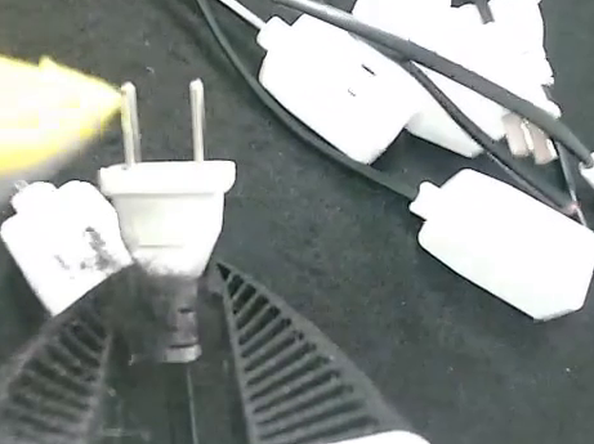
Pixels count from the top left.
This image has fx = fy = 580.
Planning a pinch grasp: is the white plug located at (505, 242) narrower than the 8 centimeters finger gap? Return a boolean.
true
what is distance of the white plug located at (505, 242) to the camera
around 0.184 meters
